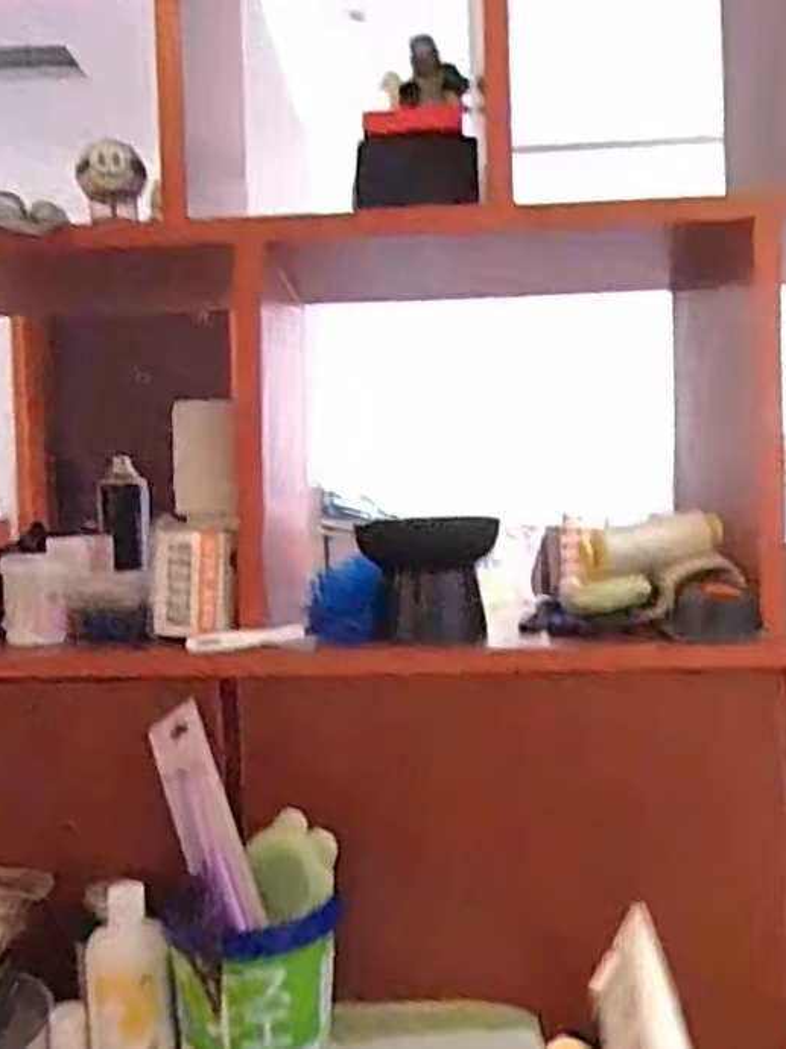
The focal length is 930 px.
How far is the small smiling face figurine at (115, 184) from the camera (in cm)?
87.1
